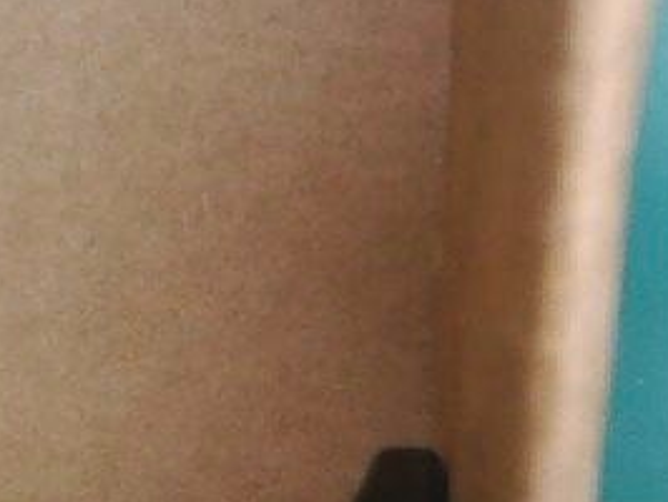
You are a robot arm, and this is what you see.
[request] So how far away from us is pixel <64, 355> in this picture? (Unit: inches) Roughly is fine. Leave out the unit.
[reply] 7
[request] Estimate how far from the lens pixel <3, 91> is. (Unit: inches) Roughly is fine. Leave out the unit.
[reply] 6
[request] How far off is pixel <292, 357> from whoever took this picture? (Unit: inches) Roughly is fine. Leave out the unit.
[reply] 7
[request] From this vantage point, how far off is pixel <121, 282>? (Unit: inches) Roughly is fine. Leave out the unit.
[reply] 7
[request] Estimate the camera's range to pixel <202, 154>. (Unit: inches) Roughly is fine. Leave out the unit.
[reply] 6
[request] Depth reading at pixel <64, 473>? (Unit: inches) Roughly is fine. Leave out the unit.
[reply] 7
